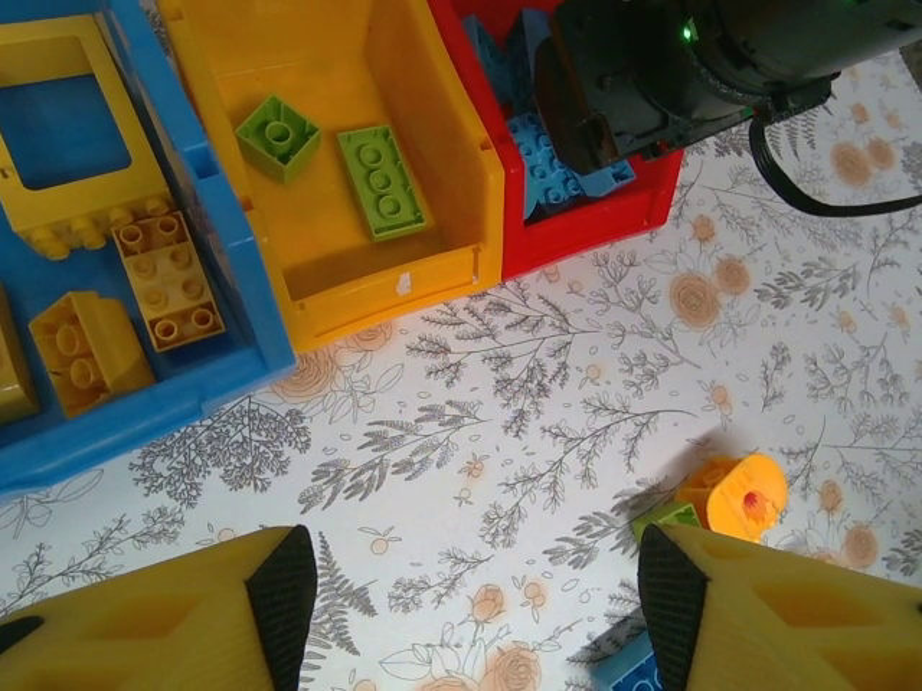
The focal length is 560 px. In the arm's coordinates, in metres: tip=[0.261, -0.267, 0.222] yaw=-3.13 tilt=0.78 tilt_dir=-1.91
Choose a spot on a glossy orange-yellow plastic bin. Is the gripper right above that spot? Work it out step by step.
Glossy orange-yellow plastic bin: at (360, 282)
Going straight down, the gripper lands at: (344, 518)
Gap right in the picture ≈ -0.002 m
Gap up in the picture ≈ 0.108 m
Picture right, in the arm's axes = (cos(yaw), sin(yaw)) = (cos(-3.13), sin(-3.13)) = (-1.000, -0.012)
Picture up, in the arm's axes = (-sin(yaw), cos(yaw)) = (0.012, -1.000)
Move = gap right × picture right + gap up × picture up = -0.002 × (-1.000, -0.012) + 0.108 × (0.012, -1.000) = (0.003, -0.108) m
New position = tip + move = (0.261, -0.267) + (0.003, -0.108) = (0.264, -0.375) m
Length of the move = √(0.003² + (-0.108)²) = 0.108 m
Lined up (within 0.02 m)? 0.108 ≥ 0.02, so no
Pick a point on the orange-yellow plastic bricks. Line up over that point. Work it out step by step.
Orange-yellow plastic bricks: at (166, 282)
Going straight down, the gripper lands at: (344, 518)
Gap right in the picture ≈ -0.090 m
Gap up in the picture ≈ 0.108 m
Picture right, in the arm's axes = (cos(yaw), sin(yaw)) = (cos(-3.13), sin(-3.13)) = (-1.000, -0.012)
Picture up, in the arm's axes = (-sin(yaw), cos(yaw)) = (0.012, -1.000)
Move = gap right × picture right + gap up × picture up = -0.090 × (-1.000, -0.012) + 0.108 × (0.012, -1.000) = (0.091, -0.107) m
New position = tip + move = (0.261, -0.267) + (0.091, -0.107) = (0.352, -0.374) m
Length of the move = √(0.091² + (-0.107)²) = 0.140 m
Lined up to begin with (within 0.02 m)? 0.140 ≥ 0.02, so no
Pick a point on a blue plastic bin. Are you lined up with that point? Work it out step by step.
Blue plastic bin: at (128, 425)
Going straight down, the gripper lands at: (344, 518)
Gap right in the picture ≈ -0.090 m
Gap up in the picture ≈ 0.037 m
Picture right, in the arm's axes = (cos(yaw), sin(yaw)) = (cos(-3.13), sin(-3.13)) = (-1.000, -0.012)
Picture up, in the arm's axes = (-sin(yaw), cos(yaw)) = (0.012, -1.000)
Move = gap right × picture right + gap up × picture up = -0.090 × (-1.000, -0.012) + 0.037 × (0.012, -1.000) = (0.090, -0.036) m
New position = tip + move = (0.261, -0.267) + (0.090, -0.036) = (0.351, -0.303) m
Length of the move = √(0.090² + (-0.036)²) = 0.097 m
Lined up (within 0.02 m)? 0.097 ≥ 0.02, so no
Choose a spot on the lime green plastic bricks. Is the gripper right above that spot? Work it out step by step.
Lime green plastic bricks: at (382, 179)
Going straight down, the gripper lands at: (344, 518)
Gap right in the picture ≈ 0.011 m
Gap up in the picture ≈ 0.186 m
Picture right, in the arm's axes = (cos(yaw), sin(yaw)) = (cos(-3.13), sin(-3.13)) = (-1.000, -0.012)
Picture up, in the arm's axes = (-sin(yaw), cos(yaw)) = (0.012, -1.000)
Move = gap right × picture right + gap up × picture up = 0.011 × (-1.000, -0.012) + 0.186 × (0.012, -1.000) = (-0.009, -0.186) m
New position = tip + move = (0.261, -0.267) + (-0.009, -0.186) = (0.252, -0.453) m
Length of the move = √((-0.009)² + (-0.186)²) = 0.186 m
Lined up (within 0.02 m)? 0.186 ≥ 0.02, so no
